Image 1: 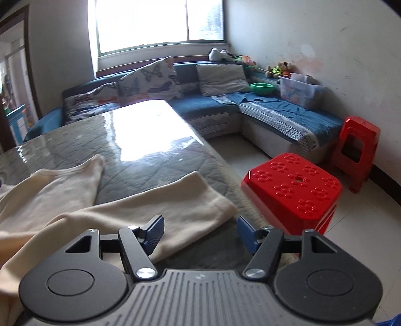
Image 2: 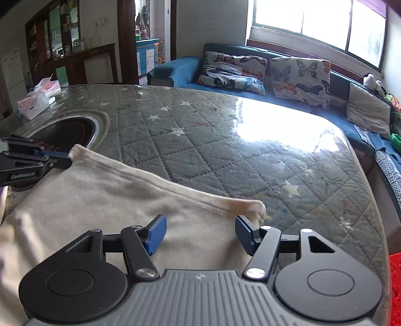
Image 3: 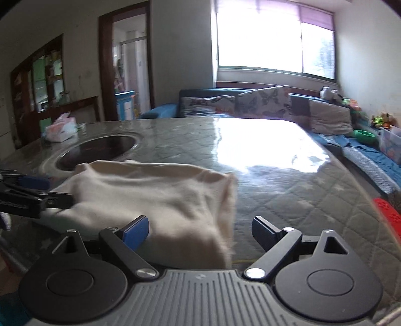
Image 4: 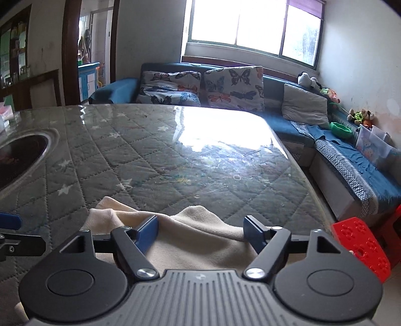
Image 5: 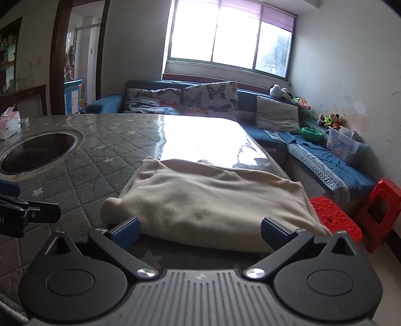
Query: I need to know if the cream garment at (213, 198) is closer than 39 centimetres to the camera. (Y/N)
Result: Y
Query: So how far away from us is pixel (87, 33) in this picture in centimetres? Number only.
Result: 265.8
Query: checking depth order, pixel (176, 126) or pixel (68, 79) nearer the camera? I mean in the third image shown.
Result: pixel (176, 126)
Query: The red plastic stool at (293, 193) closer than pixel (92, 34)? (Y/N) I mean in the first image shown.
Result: Y
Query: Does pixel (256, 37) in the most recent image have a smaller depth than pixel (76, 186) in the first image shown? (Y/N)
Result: N
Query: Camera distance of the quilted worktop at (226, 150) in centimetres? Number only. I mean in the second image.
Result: 26.2
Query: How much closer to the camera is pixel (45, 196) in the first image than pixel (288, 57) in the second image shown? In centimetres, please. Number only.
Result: 112.3
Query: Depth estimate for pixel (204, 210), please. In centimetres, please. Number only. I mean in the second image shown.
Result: 18.1
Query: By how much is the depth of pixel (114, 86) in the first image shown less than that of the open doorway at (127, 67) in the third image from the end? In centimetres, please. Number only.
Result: 209.6
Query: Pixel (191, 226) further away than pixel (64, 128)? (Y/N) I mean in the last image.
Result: N
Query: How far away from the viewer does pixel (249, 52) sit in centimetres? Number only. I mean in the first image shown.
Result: 215.8
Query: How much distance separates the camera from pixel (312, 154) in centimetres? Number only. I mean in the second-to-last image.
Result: 137.3
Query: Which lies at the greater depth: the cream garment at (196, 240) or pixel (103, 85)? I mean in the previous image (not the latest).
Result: pixel (103, 85)
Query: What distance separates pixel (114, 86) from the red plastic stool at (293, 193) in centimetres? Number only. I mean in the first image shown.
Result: 185.4
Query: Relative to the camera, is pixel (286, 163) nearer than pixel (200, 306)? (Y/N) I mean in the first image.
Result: N
